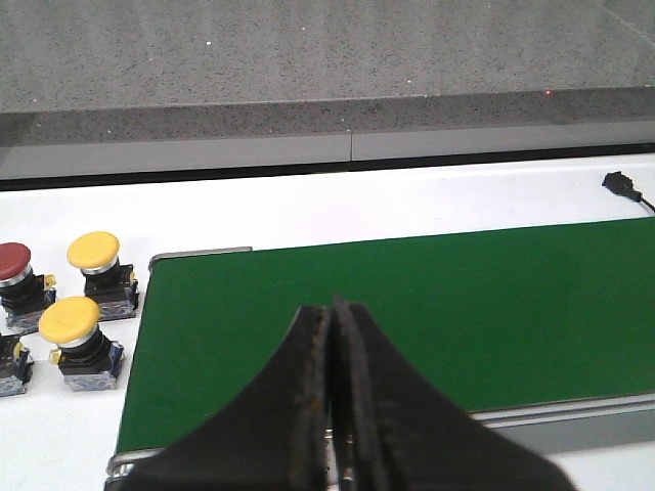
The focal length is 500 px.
What's the depth to point x=273, y=96? Give it in millimeters. Roughly is fine. Just the number.
Answer:
527
What's the depth of point x=342, y=190 in this frame? Give it in millimeters. Roughly is fine. Just the number.
Answer:
564
Looking at this photo, is point x=425, y=438 or point x=294, y=276 farther from where the picture was taken?
Answer:
point x=294, y=276
From where this photo was taken, how far away is point x=169, y=47? Give it in millimeters. Roughly is fine. Just the number.
Answer:
620
Depth-wise, point x=339, y=356 or point x=578, y=157: which comes first?
Answer:
point x=339, y=356
Point x=578, y=157 to point x=294, y=276, how far? Give it in millimeters. Roughly is fine. Just the number.
Answer:
427
